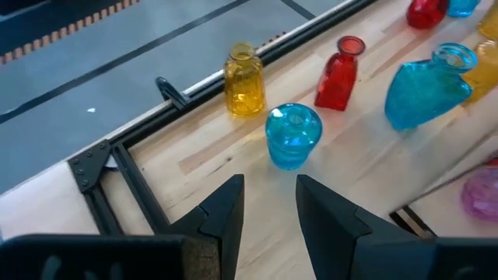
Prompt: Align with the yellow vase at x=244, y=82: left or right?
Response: left

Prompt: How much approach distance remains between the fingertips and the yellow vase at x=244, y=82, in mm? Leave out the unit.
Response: 262

